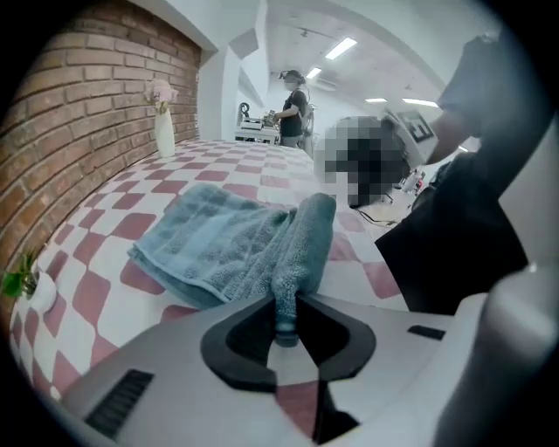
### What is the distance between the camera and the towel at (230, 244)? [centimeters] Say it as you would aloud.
fifteen centimetres

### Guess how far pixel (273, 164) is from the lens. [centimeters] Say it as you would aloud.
forty-six centimetres

